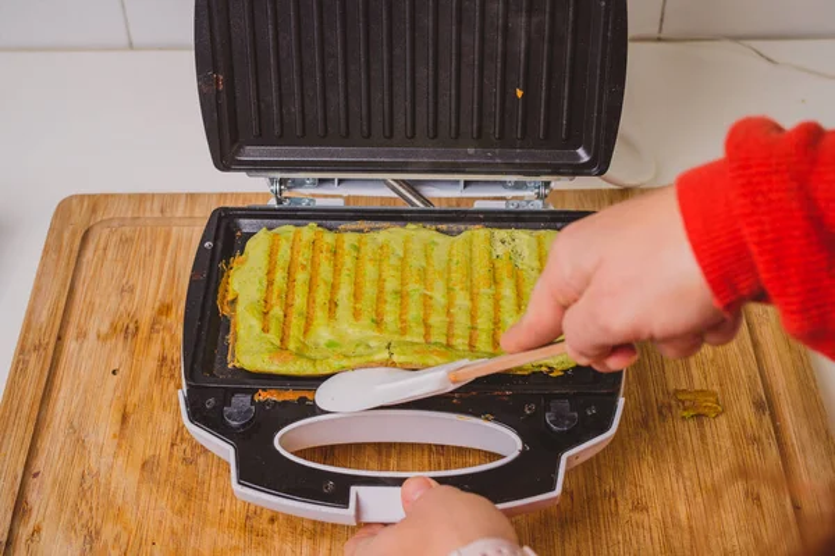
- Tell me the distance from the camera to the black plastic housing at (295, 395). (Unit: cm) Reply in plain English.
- The camera is 78.9 centimetres from the black plastic housing at (295, 395).
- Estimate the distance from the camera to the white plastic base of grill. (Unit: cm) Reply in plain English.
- Maybe 80.1 centimetres.
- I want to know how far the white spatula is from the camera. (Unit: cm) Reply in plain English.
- The depth is 75.9 centimetres.
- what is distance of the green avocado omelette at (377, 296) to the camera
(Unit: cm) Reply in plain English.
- 83.5 centimetres or so.
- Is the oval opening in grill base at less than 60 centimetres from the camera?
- no
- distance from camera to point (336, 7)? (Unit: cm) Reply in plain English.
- About 83.3 centimetres.
